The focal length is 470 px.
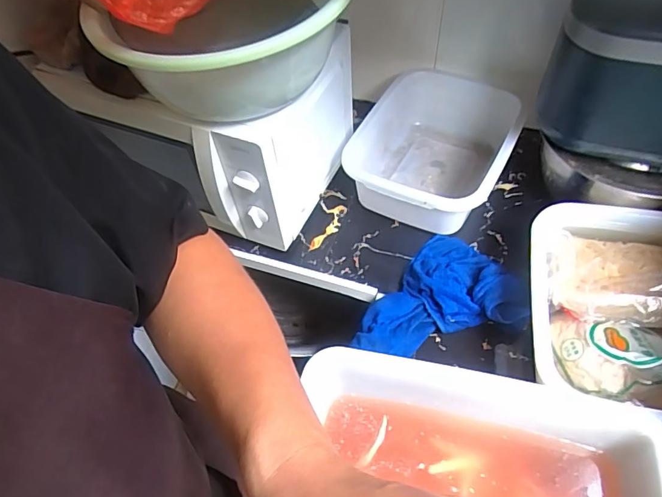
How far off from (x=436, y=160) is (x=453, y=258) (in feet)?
0.726

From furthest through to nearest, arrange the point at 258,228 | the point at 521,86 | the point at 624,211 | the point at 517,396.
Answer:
the point at 521,86 > the point at 258,228 > the point at 624,211 > the point at 517,396

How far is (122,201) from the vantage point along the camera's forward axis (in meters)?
0.269

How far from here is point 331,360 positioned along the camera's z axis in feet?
1.757

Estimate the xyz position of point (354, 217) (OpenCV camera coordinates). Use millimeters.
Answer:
(43, -50, 839)

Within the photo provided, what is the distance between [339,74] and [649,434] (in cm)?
61.3

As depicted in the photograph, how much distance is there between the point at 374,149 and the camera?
894mm

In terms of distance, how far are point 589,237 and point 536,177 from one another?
0.588ft

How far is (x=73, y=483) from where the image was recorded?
0.190 metres

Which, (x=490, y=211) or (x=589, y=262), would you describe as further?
(x=490, y=211)

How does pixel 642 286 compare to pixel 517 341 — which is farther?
pixel 517 341

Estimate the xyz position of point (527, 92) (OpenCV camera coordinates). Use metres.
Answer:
(0.340, -0.262, 0.844)

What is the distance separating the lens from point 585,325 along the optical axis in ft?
1.912

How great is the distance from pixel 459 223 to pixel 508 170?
0.150 meters

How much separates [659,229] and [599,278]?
109 mm

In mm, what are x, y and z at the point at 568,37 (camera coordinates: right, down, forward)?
(269, -235, 561)

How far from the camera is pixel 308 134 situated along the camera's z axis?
2.511 feet

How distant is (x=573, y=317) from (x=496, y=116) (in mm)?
387

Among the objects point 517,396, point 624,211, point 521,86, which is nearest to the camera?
point 517,396

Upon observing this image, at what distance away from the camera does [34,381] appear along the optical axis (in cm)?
18.8

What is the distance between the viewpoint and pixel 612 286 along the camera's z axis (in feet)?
1.921

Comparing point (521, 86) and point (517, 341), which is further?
point (521, 86)

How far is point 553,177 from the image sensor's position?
73.4cm
